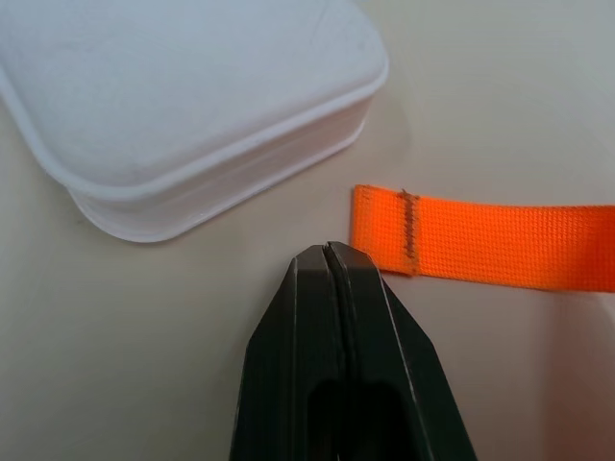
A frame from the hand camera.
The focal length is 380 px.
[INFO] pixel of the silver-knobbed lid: Not in view
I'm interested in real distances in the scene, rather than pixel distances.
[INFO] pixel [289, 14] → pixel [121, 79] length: 4cm
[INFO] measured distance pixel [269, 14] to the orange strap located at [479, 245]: 8cm
